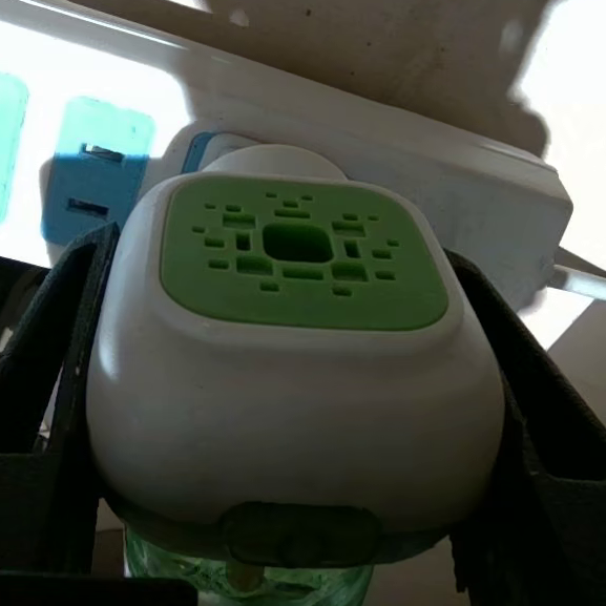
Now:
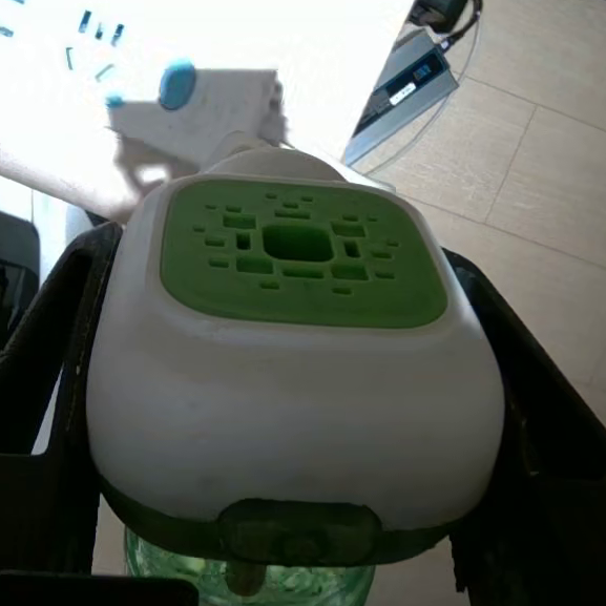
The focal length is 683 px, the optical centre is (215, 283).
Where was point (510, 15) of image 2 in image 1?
out of view
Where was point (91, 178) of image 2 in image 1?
hidden
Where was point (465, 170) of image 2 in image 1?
out of view
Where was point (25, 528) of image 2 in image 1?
on the gripper
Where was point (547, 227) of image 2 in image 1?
out of view
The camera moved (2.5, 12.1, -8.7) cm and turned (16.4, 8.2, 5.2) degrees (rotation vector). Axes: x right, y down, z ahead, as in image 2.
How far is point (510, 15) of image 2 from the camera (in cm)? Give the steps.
Same point in image 1: out of view, so can't triangulate
Depth ≈ 102.3 cm
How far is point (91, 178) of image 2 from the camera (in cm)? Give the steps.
Same point in image 1: hidden, so can't triangulate
Depth ≈ 28.2 cm
